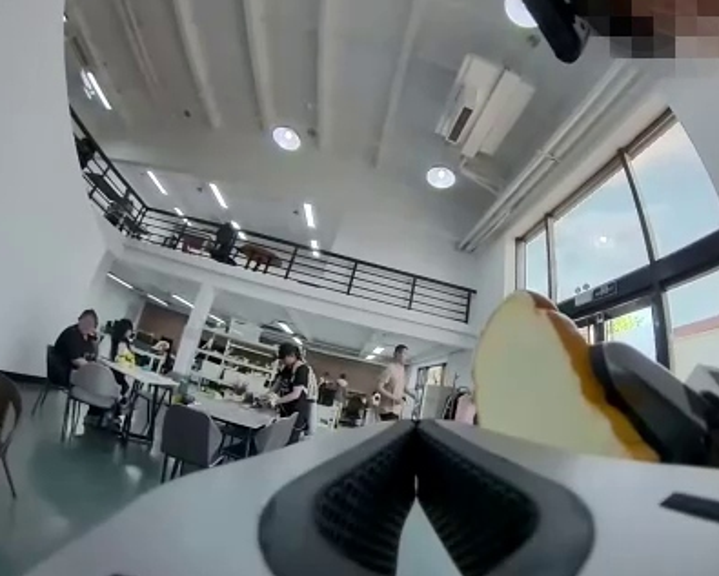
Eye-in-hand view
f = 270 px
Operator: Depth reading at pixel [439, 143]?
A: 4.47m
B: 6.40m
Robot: A
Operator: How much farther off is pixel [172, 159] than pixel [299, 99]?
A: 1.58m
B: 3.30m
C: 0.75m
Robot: C
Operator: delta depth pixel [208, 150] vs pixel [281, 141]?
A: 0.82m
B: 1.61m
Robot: A
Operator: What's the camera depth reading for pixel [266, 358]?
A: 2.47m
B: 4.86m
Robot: B
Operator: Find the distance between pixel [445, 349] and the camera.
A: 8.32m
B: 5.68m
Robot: B
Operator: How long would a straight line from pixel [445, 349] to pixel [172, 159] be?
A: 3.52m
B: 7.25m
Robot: B
